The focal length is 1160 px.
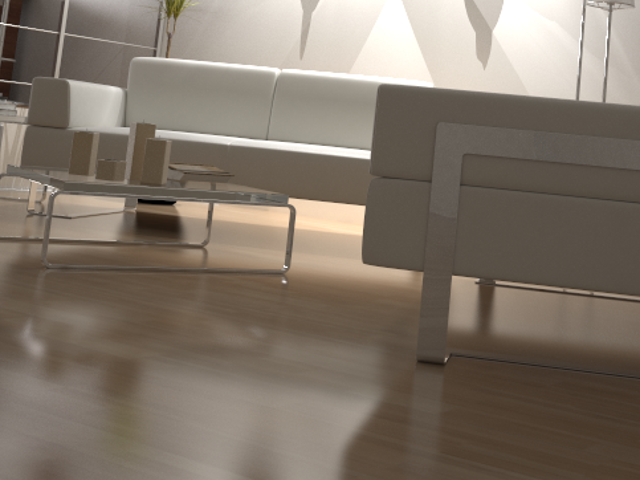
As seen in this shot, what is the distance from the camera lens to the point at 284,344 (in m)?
2.64

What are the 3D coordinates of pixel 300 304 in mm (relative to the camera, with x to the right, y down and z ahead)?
(-51, 164, 3235)

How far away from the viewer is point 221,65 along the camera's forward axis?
551 cm

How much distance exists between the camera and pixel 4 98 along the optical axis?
546cm

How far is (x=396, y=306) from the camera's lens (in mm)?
3347

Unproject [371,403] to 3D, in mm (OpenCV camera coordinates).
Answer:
(93, 277, 2140)

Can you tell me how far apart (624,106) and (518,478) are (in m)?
0.98

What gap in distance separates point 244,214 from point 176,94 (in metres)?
0.97

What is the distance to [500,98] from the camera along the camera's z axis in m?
2.49

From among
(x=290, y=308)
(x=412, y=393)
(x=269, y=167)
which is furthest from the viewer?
(x=269, y=167)

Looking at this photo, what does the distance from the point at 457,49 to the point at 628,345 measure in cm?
312

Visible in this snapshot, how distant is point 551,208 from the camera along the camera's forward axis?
8.11 ft

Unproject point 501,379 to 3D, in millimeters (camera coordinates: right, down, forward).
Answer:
(369, 276, 2449)

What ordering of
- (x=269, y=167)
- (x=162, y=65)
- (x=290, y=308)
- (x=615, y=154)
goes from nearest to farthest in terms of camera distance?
(x=615, y=154) → (x=290, y=308) → (x=269, y=167) → (x=162, y=65)

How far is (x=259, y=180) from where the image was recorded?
4.78m

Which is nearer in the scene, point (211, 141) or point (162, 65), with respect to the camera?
point (211, 141)

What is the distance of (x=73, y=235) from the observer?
175 inches

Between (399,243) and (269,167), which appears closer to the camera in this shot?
(399,243)

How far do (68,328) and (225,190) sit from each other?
4.01 ft

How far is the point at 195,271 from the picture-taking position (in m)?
3.72

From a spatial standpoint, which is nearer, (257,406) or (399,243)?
(257,406)

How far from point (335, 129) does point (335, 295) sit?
1960 mm

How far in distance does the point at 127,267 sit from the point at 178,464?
1978 mm
